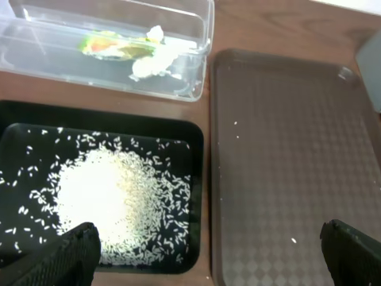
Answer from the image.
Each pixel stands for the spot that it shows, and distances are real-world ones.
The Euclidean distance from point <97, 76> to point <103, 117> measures 7.7 cm.
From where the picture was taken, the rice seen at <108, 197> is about 32.6 cm away.
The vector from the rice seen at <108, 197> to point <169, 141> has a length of 11.1 cm.
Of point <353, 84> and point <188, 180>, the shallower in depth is point <188, 180>.
